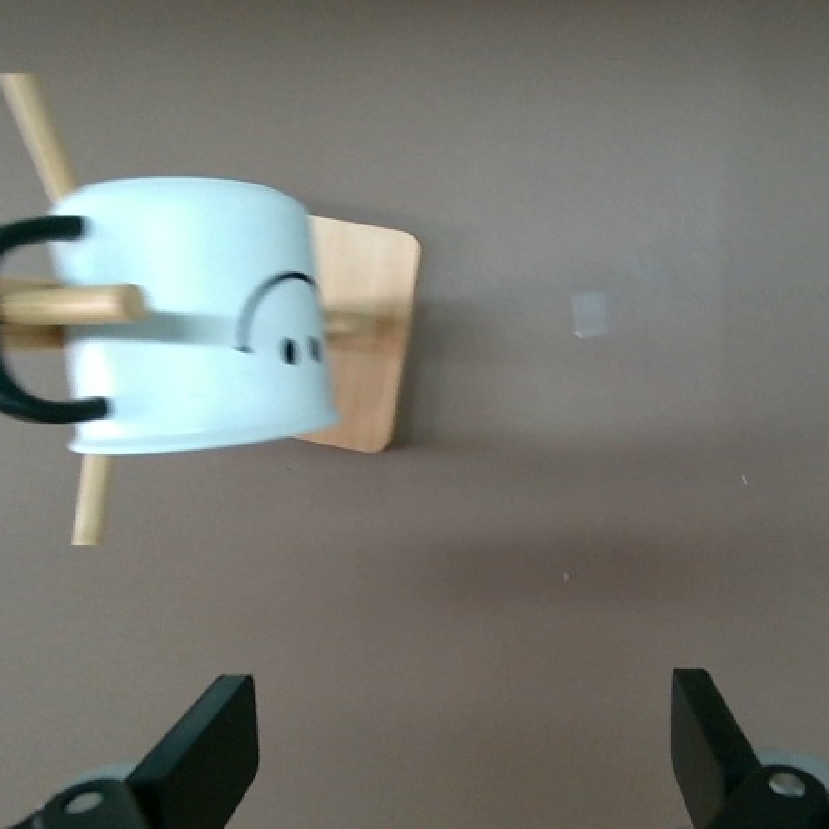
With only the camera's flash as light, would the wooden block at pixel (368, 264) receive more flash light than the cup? No.
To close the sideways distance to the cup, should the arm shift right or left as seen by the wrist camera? Left.
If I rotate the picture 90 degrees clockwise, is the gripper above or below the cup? Below.
